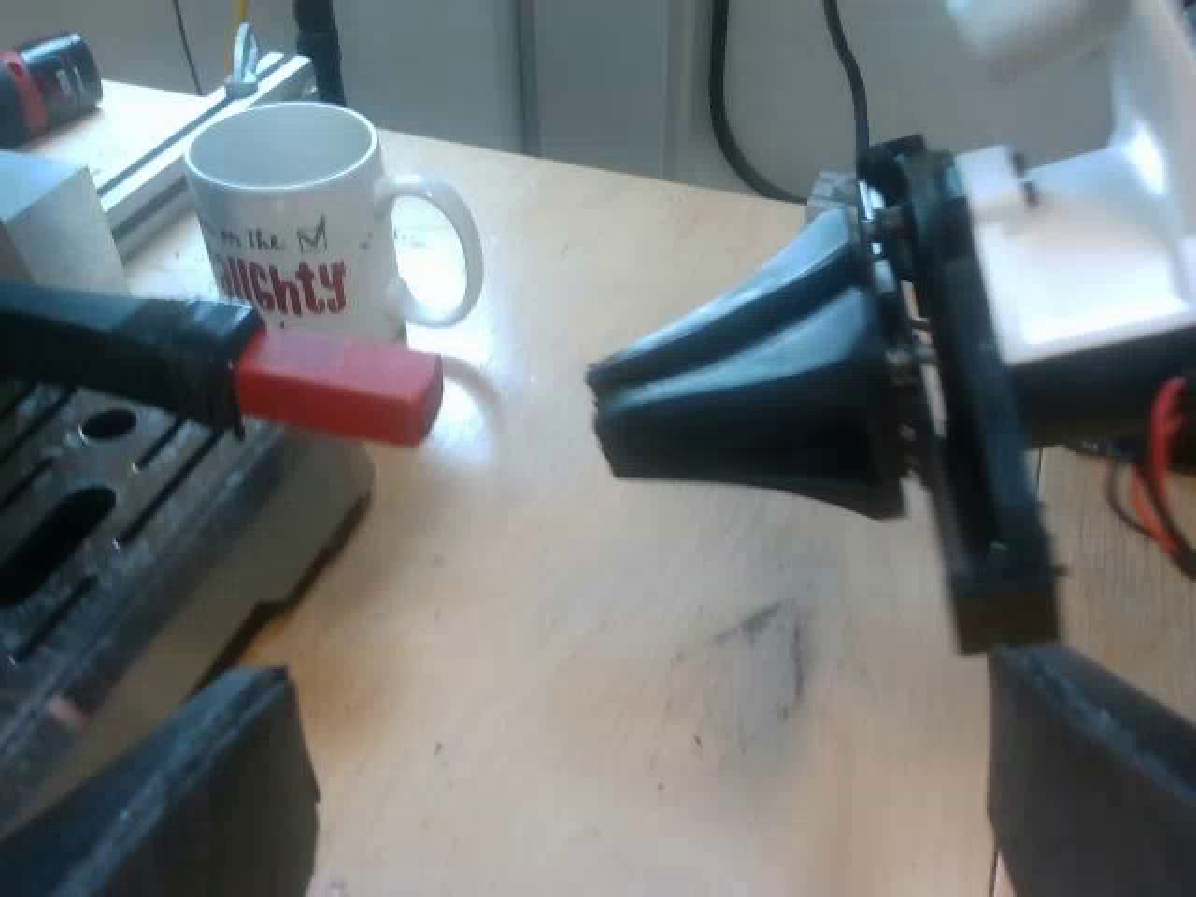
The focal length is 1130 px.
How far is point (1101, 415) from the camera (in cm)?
23.0
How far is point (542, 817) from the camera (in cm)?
35.2
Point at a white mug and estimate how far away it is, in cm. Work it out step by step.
Pixel: (292, 191)
Edge pixels: (209, 254), (451, 188)
Span in the image = sqrt((451 - 209)^2 + (254 - 188)^2) = 251 px
True span: about 10.6 cm
Distance from the camera = focal length * true span / span in the image = 1130 * 10.6 / 251 = 47.7 cm
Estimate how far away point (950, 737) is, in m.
0.38
